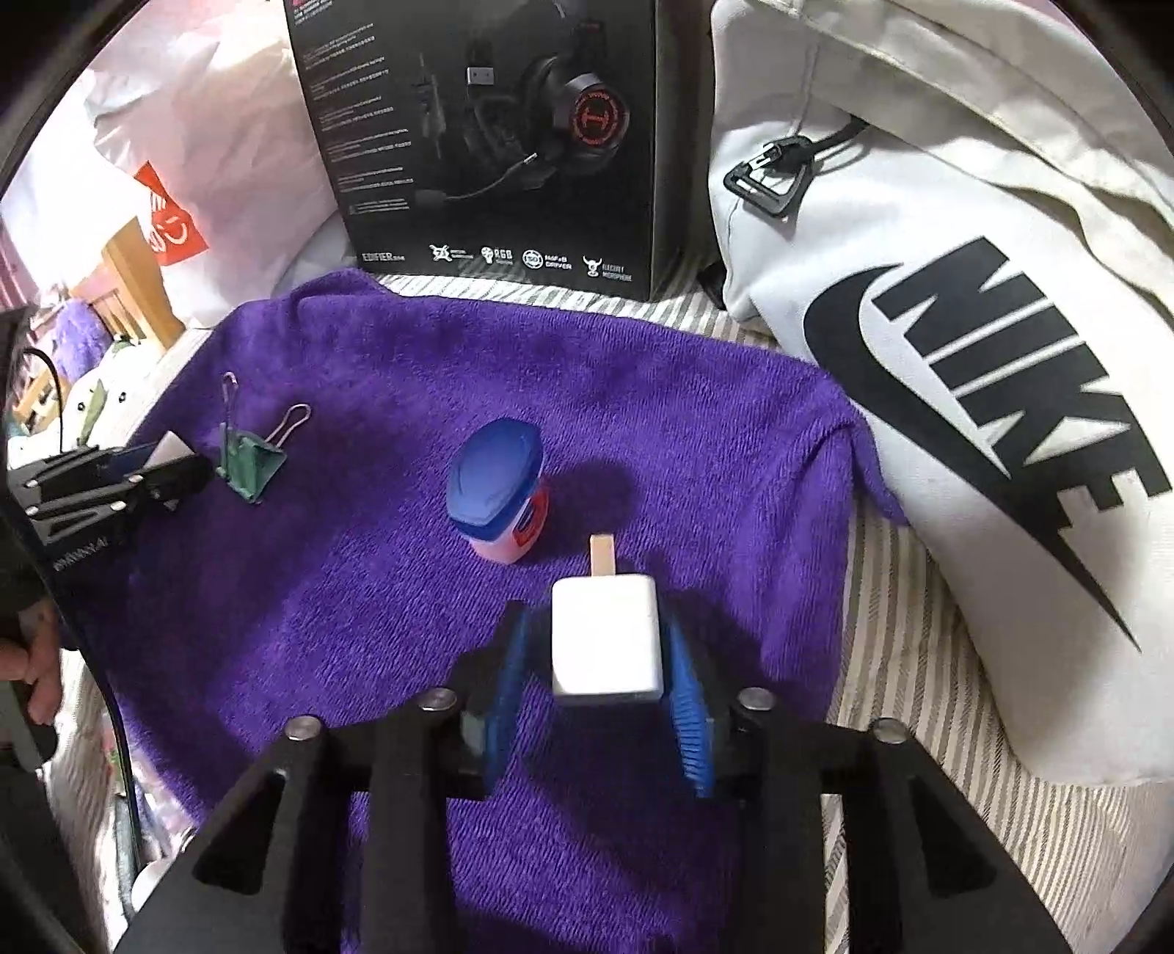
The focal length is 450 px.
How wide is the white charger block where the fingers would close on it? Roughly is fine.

It's about 1 inch across.

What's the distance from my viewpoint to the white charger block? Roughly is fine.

The camera is 4 inches from the white charger block.

